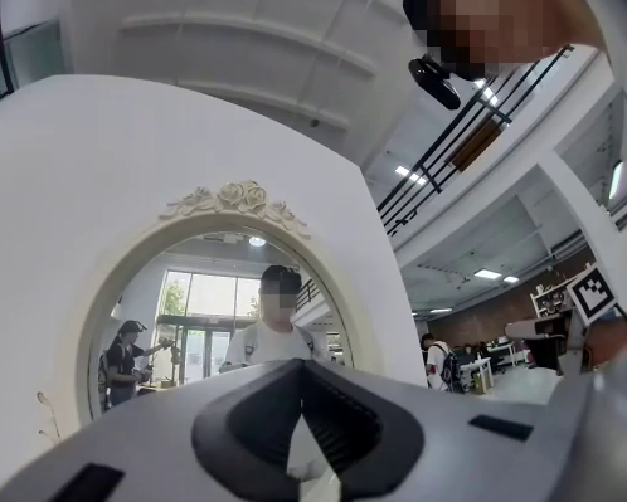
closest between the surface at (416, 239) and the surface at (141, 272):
The surface at (141, 272).
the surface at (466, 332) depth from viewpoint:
487 centimeters.
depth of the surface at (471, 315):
491 centimeters.
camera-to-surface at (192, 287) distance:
30 centimeters.
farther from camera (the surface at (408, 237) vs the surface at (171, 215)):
The surface at (408, 237).
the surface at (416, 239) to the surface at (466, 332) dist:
498 centimeters.
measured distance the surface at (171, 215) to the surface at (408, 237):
277 centimeters.
